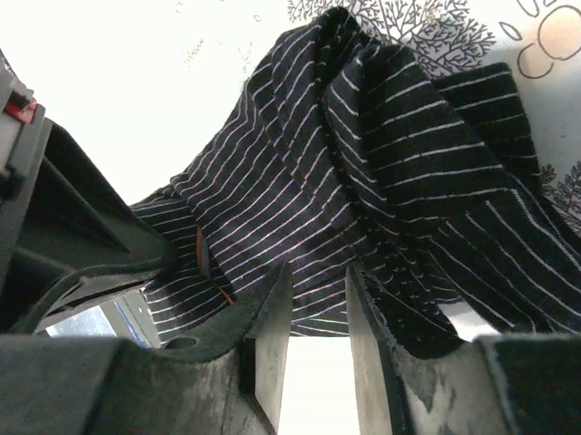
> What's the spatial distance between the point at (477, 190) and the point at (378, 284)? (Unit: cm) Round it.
About 4 centimeters, straight-line.
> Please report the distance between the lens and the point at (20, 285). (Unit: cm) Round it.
10 centimeters, roughly.
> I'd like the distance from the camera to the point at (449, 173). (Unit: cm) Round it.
10 centimeters, roughly.
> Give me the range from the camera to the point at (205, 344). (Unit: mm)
About 72 millimeters from the camera.
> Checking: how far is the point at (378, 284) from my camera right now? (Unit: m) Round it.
0.12 meters or so.
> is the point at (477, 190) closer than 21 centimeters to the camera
yes
